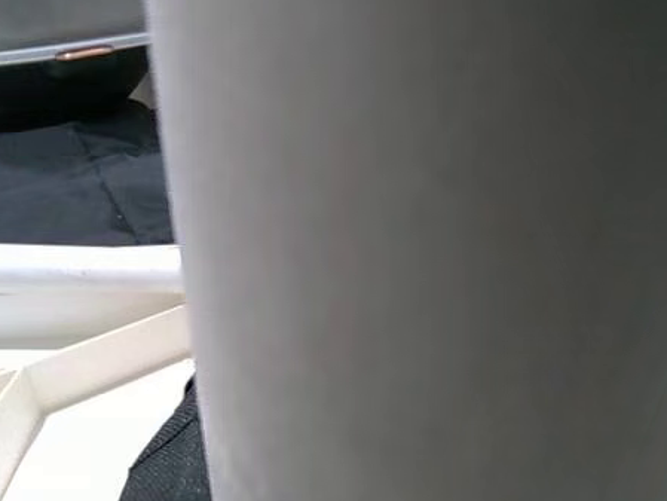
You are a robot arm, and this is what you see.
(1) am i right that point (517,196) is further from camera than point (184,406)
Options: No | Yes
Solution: No
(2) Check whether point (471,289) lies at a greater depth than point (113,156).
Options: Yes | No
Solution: No
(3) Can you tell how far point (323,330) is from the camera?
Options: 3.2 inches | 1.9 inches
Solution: 1.9 inches
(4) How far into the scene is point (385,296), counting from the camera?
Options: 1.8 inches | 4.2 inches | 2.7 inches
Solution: 1.8 inches
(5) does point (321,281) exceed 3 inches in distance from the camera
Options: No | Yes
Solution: No
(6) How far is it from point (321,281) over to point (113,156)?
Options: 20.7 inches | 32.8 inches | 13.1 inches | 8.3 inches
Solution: 20.7 inches
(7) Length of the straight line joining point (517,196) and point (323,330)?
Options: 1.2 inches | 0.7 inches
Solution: 0.7 inches
